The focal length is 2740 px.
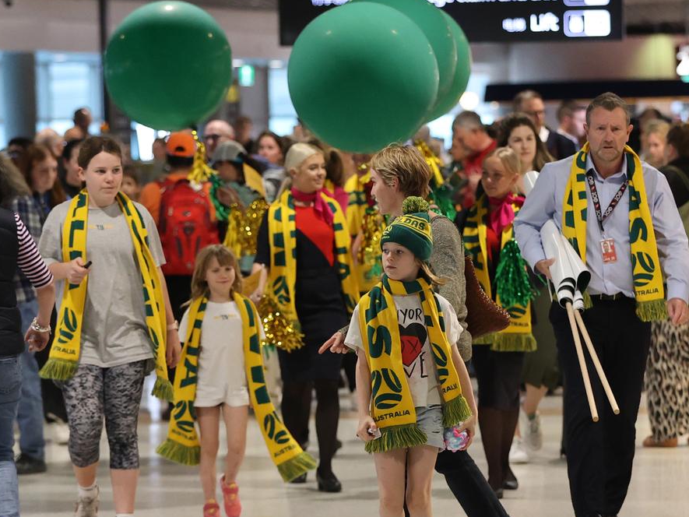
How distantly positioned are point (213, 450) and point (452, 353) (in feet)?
11.8

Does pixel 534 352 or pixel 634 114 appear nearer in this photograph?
pixel 534 352

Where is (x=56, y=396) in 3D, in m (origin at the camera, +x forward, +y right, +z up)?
(17.88, -1.88, -0.90)

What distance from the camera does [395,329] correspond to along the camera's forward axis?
9040 mm

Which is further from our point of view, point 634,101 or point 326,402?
point 634,101

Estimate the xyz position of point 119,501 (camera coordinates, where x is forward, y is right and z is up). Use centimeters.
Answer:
(1153, -95, -102)

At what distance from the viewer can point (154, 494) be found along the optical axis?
14.1 m

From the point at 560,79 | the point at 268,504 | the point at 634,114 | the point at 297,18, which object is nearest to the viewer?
the point at 268,504

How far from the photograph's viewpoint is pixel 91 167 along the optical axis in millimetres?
11463

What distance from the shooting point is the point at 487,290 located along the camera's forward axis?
13.4 meters

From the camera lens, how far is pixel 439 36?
43.6 ft

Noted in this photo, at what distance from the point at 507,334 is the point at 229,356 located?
1.53 meters

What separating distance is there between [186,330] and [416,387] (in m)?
3.89

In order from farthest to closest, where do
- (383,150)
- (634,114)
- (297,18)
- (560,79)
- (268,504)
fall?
(560,79) > (634,114) > (297,18) > (268,504) > (383,150)

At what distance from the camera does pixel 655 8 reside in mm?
57231

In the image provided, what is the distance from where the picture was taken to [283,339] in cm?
1397

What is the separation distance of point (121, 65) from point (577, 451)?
3110 mm

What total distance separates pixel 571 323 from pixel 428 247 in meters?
1.66

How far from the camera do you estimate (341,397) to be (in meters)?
21.3

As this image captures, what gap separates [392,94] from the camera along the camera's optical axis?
11.4m

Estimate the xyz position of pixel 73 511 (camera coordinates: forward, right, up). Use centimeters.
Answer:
(1343, -133, -124)

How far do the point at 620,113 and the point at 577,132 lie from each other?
1771 centimetres

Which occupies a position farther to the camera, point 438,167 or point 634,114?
point 634,114
